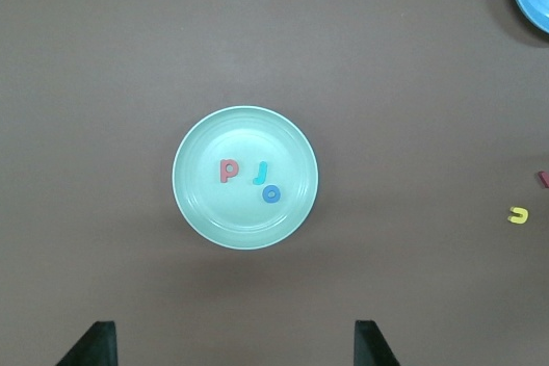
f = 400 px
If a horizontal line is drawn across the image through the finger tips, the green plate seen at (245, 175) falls above it.
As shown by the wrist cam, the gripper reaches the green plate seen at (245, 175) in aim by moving up.
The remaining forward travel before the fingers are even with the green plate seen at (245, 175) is 403 mm.
